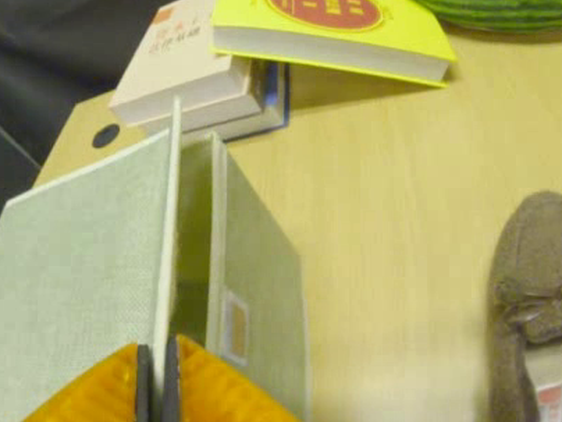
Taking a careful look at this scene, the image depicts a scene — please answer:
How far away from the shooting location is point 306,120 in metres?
0.53

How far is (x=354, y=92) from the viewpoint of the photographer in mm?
533

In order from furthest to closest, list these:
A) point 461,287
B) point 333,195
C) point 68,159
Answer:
1. point 68,159
2. point 333,195
3. point 461,287

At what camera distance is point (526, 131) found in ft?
1.29

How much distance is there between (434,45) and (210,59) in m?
0.26

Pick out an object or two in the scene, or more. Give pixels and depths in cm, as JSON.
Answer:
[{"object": "cream-covered book", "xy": [187, 64], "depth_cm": 47.6}, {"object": "light wooden round counter", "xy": [430, 183], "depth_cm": 41.1}, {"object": "yellow book", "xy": [333, 22], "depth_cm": 44.7}, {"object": "pale green fabric-covered storage box", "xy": [260, 280], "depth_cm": 28.3}]

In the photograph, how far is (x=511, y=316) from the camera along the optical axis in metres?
0.30

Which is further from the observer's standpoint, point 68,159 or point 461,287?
point 68,159

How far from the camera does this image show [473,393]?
27.9 cm

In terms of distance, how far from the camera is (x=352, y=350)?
0.34 metres

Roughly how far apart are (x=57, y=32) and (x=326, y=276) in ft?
2.30

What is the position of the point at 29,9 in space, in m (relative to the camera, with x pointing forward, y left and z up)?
(0.649, 0.443, 0.427)

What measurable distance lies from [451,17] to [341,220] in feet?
1.06

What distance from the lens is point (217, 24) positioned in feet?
1.38

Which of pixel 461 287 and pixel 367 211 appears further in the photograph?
pixel 367 211

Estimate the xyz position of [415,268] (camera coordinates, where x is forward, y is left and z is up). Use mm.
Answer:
(367, -116, -56)

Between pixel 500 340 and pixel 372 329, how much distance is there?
0.11 m

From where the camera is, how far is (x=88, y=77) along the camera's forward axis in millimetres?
785
